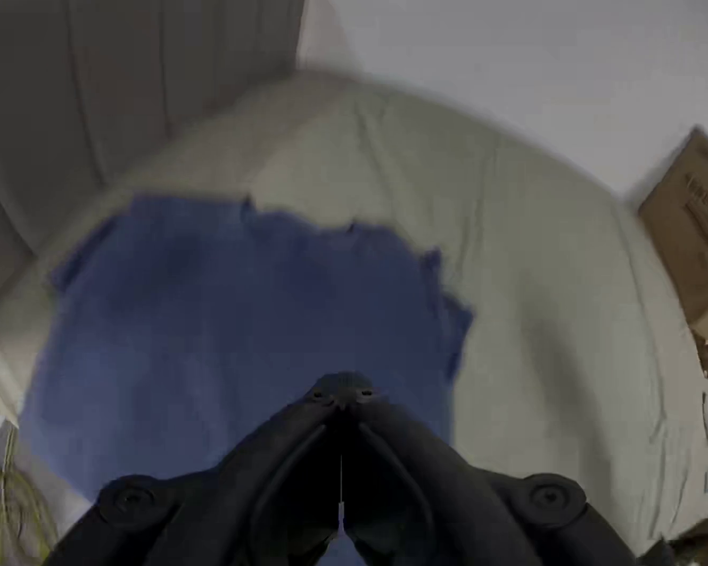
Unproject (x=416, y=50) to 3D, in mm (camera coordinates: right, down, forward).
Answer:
(211, -728, 755)

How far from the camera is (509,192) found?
20.83 inches

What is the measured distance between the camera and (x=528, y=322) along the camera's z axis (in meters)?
0.363

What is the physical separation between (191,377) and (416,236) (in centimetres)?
31.2

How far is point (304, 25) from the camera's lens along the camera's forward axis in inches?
28.08

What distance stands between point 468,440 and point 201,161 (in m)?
0.491

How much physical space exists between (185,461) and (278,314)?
0.541 feet

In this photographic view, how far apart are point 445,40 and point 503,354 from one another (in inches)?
36.02

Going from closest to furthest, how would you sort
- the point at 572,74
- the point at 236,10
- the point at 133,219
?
1. the point at 133,219
2. the point at 236,10
3. the point at 572,74

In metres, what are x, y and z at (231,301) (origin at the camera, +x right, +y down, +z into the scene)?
(-0.122, 0.021, 0.288)

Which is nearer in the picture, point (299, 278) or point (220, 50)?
point (299, 278)

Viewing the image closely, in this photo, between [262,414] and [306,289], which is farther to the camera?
[306,289]

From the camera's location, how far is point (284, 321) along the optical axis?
0.290 meters

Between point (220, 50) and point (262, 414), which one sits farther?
point (220, 50)

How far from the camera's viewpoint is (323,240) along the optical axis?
1.163ft

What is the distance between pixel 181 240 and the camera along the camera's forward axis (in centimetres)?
30.9

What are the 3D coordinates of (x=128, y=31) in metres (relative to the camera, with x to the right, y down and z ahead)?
(-0.298, -0.325, 0.225)

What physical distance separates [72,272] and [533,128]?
49.09 inches

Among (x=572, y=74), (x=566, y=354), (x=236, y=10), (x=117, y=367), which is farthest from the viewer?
(x=572, y=74)

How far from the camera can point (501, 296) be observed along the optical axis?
37.6 cm

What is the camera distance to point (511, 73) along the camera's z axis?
0.724 meters

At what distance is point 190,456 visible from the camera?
0.665ft
